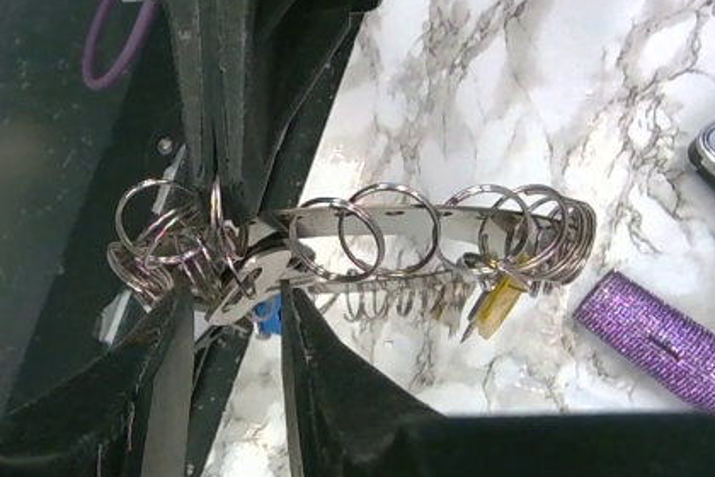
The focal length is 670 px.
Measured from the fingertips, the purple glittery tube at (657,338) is 29 centimetres away.
